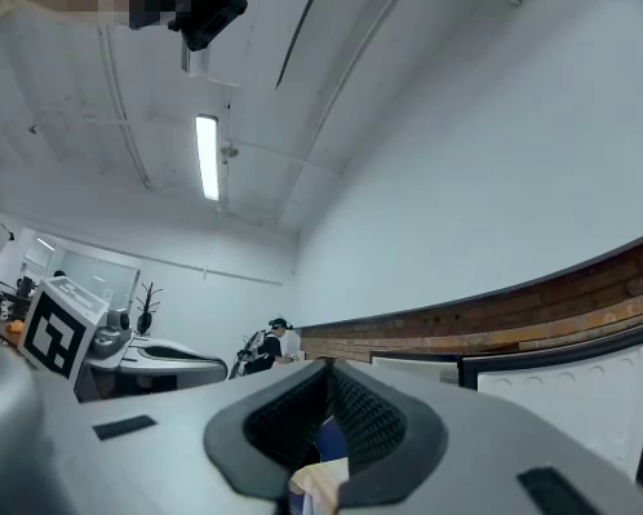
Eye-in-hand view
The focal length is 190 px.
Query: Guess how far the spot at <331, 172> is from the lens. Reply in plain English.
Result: That's 6.8 ft.
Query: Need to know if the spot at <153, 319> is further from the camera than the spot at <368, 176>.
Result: yes
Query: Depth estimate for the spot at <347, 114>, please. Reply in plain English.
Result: I'd say 5.0 ft.
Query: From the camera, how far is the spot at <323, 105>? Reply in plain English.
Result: Looks like 5.2 ft.
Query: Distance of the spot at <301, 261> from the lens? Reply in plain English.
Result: It's about 9.8 ft away.
